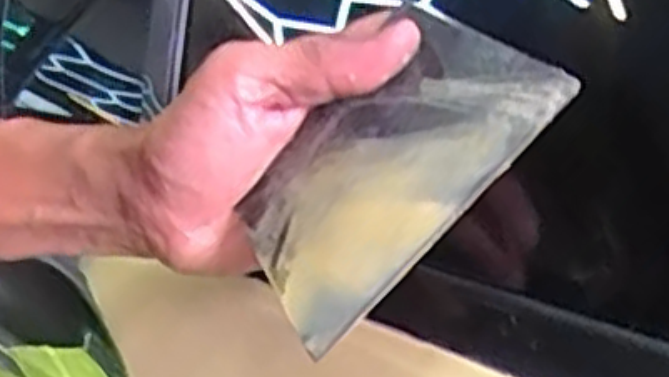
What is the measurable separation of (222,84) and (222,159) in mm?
28

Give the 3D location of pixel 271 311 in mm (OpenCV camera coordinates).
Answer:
(-26, 50, 421)

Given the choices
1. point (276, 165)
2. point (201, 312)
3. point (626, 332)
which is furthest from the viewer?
point (201, 312)

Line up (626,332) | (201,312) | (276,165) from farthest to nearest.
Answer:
(201,312)
(276,165)
(626,332)

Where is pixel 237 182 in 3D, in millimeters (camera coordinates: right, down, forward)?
(-36, -2, 387)

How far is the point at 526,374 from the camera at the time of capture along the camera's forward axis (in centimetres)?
34.8

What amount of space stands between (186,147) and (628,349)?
0.548ft

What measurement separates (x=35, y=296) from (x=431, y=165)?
0.920 feet

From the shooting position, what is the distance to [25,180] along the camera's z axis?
412 mm

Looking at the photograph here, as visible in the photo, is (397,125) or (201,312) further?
(201,312)

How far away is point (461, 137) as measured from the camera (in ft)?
1.145

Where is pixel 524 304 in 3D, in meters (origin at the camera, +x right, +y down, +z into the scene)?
(0.066, 0.041, 0.365)

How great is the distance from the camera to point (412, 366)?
372 mm

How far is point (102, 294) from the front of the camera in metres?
0.483

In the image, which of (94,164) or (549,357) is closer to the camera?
(549,357)

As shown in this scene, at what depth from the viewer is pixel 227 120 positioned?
372mm

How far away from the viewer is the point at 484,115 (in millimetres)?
348

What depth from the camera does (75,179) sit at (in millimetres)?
407

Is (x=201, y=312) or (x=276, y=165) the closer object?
(x=276, y=165)

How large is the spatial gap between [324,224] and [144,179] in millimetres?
74

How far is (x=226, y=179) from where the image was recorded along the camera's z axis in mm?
385

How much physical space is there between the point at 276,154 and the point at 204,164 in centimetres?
2.9

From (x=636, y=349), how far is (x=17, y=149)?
0.815 feet
